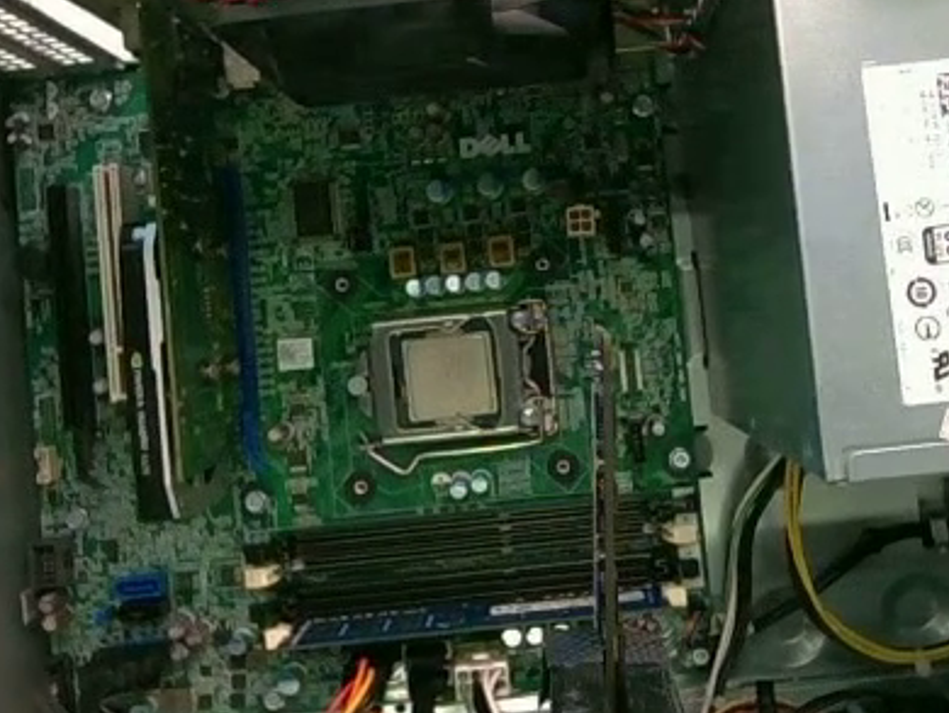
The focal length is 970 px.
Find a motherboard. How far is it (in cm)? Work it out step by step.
Pixel: (337, 339)
Edges: (30, 374), (684, 348)
Apparent size = sqrt((684 - 30)^2 + (374 - 348)^2) = 655 px
True size: about 24.2 cm
Distance = focal length * true size / apparent size = 970 * 24.2 / 655 = 35.8 cm
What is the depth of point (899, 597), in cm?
36.3
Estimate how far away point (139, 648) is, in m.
0.337
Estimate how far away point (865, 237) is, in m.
0.219
